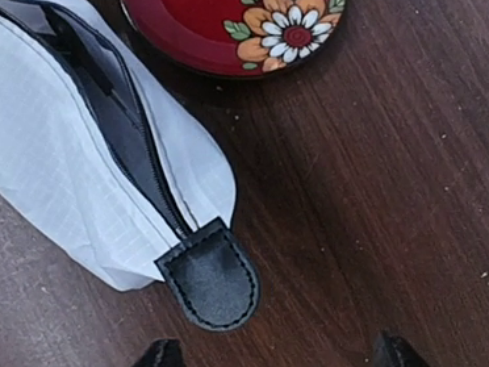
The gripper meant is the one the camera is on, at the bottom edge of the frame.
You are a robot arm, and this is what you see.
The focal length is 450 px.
distance camera to the pouch located at (55, 112): 19 cm
the pouch located at (55, 112) side relative to gripper (left/right): left
